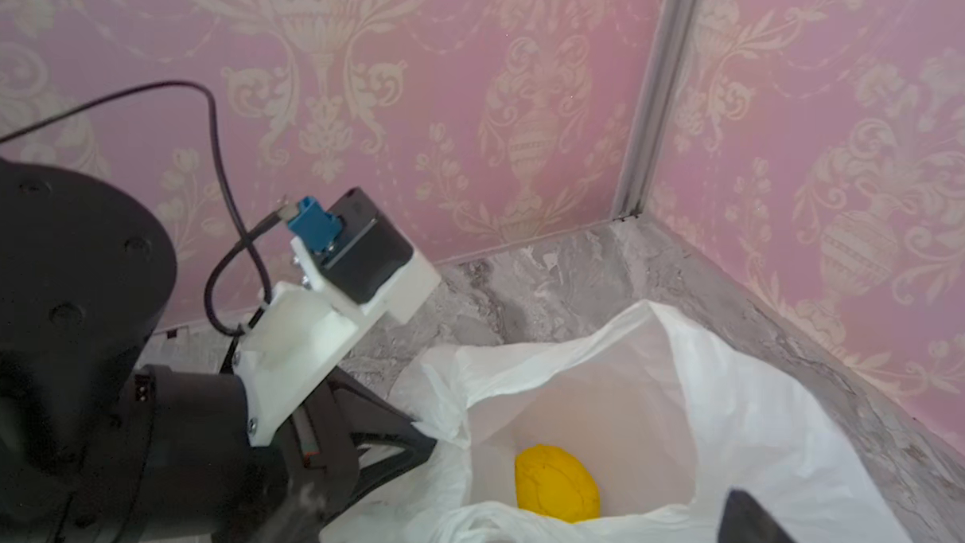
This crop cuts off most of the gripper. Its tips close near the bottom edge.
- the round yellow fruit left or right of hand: right
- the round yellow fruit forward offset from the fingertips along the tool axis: 20.2 cm
